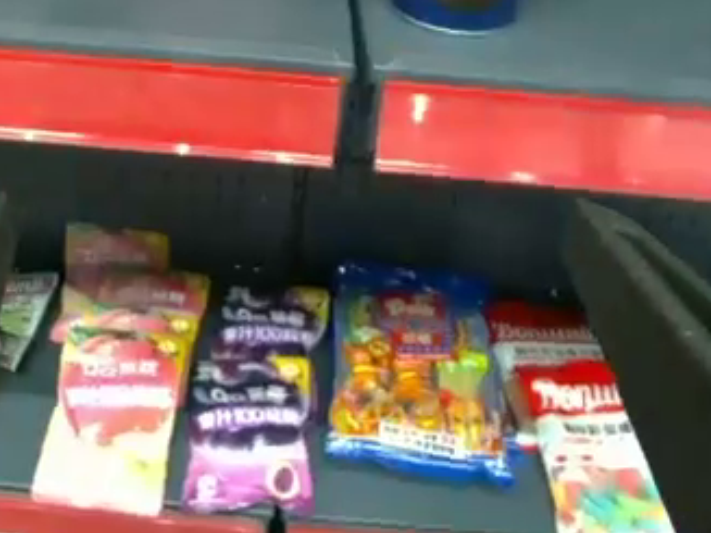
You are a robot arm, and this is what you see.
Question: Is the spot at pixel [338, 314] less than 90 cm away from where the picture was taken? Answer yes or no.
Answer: Yes.

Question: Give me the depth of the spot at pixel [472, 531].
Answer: About 61.5 cm.

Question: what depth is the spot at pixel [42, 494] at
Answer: About 56.3 cm.

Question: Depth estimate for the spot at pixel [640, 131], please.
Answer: About 32.7 cm.

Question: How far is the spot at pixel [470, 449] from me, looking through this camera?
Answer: About 64.1 cm.

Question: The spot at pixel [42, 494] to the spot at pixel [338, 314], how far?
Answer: About 32.4 cm.

